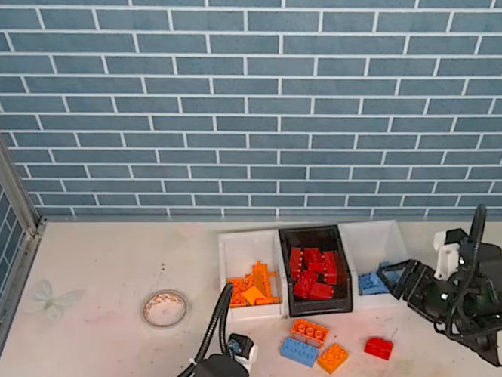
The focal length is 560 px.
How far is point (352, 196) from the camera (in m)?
1.23
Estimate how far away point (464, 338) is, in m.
0.75
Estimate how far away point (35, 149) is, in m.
1.12
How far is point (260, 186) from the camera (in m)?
1.21
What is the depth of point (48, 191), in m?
1.21
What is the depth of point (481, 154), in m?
1.14
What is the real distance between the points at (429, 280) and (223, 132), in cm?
50.5
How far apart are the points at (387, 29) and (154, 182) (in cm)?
56.4
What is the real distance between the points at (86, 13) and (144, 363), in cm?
60.4
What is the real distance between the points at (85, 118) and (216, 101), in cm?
25.8
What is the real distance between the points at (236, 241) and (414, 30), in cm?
51.7
